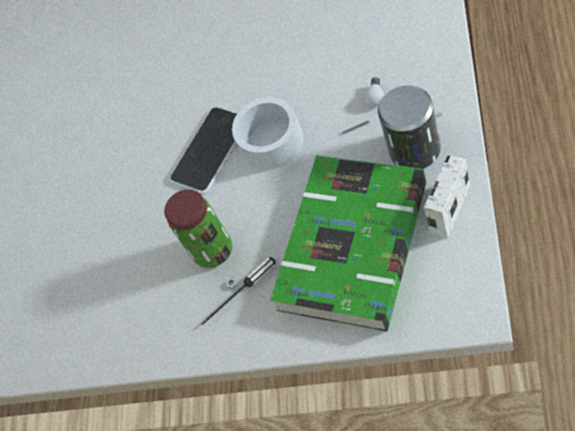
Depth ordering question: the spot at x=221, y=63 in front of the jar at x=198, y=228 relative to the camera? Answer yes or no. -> no
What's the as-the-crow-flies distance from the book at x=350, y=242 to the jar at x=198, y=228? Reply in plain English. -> approx 0.20 meters
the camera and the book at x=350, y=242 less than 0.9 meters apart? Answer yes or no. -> no
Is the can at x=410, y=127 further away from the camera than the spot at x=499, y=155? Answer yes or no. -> no
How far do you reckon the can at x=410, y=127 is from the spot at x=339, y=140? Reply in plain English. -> approx 0.17 meters
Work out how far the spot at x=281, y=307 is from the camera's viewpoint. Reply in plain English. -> Close to 1.34 meters.
